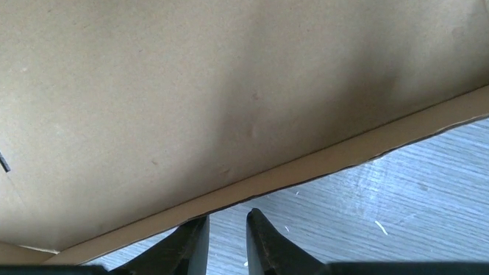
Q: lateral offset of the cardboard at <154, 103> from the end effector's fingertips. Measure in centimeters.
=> left 3.8 centimeters
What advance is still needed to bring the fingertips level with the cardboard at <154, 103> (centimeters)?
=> 5.6 centimeters
